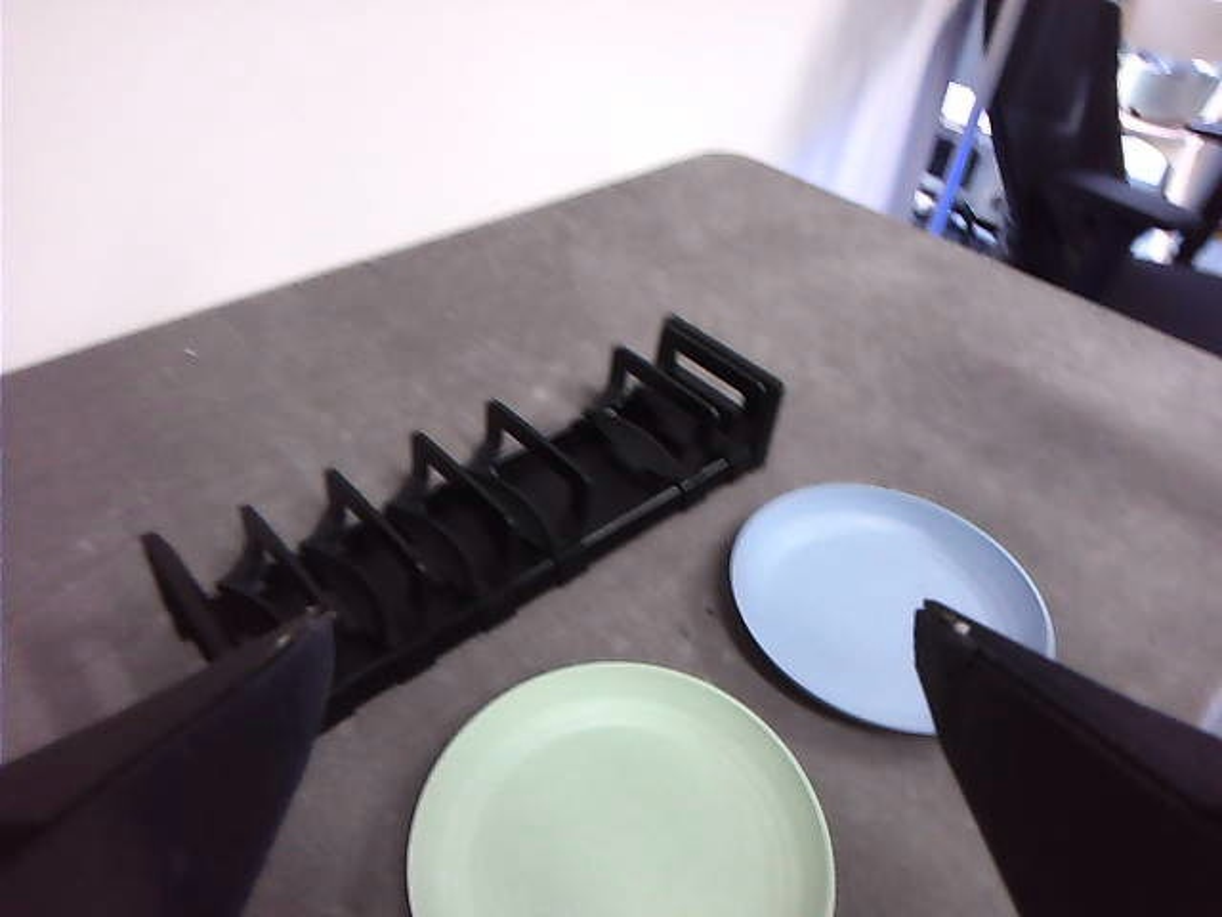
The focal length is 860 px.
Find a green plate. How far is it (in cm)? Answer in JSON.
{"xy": [613, 788], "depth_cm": 45.9}
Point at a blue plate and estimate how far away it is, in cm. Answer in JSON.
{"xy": [833, 562], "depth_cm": 59.7}
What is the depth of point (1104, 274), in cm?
137.8
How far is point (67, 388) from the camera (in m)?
0.669
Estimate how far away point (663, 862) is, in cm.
43.1
